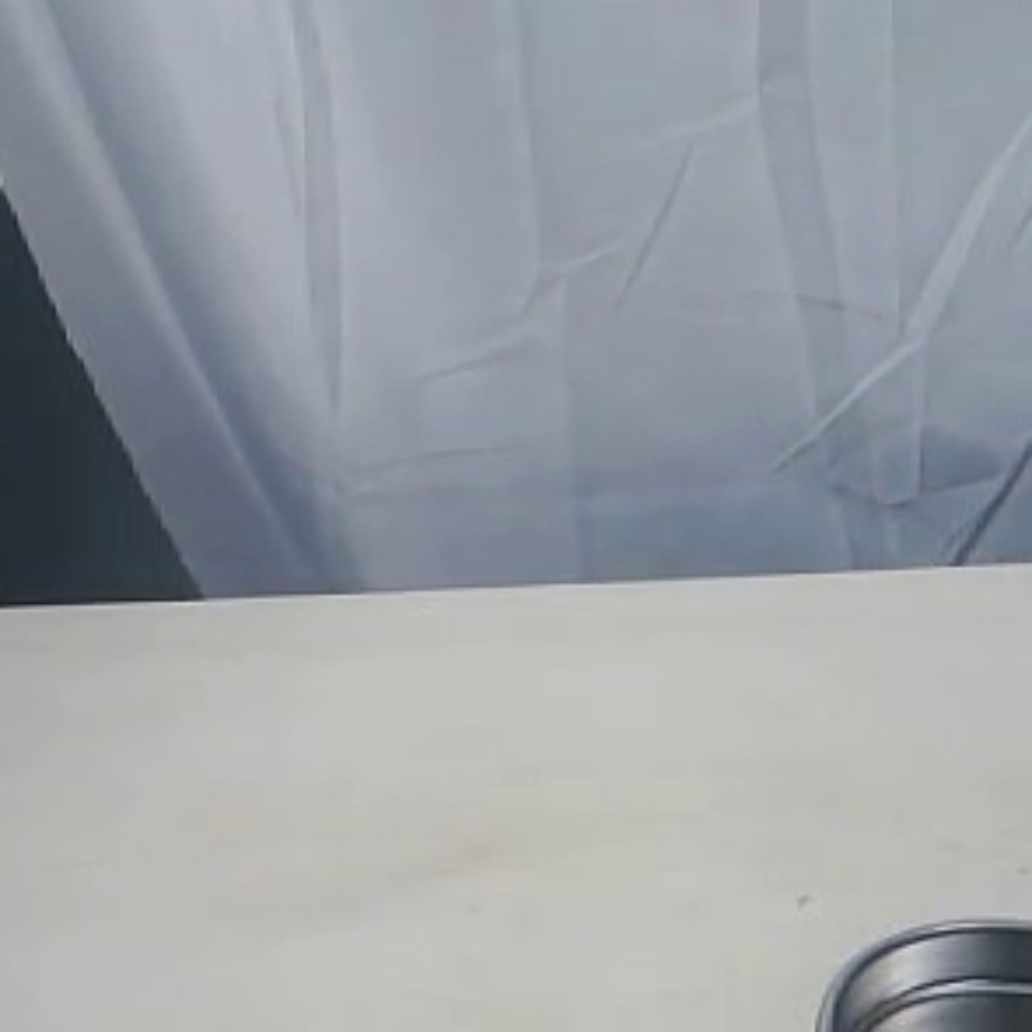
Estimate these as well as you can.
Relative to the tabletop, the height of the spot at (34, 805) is 0.0 centimeters.
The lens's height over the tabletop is 28.7 centimeters.
